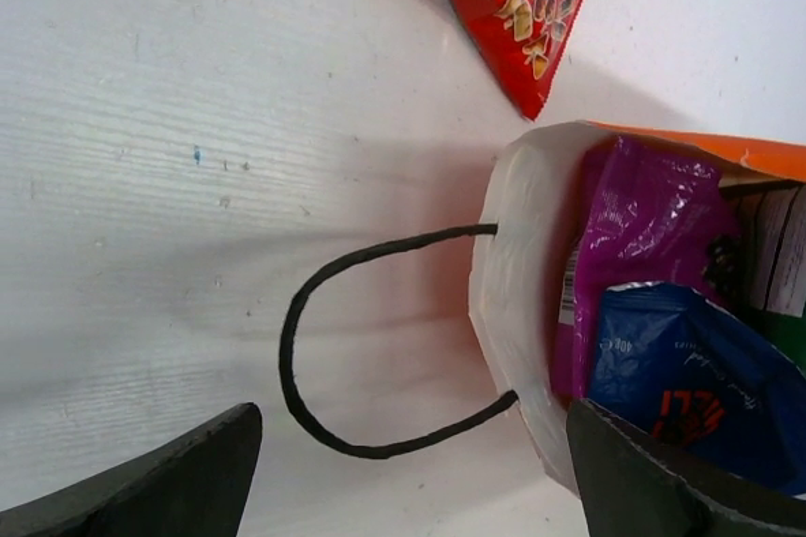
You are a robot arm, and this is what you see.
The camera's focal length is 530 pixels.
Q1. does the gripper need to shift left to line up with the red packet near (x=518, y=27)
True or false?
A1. False.

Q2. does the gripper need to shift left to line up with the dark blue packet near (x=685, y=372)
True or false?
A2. False.

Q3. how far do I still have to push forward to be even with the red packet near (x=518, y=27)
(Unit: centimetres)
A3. 19.4

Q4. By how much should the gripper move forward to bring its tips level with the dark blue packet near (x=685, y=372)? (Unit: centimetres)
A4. 5.5

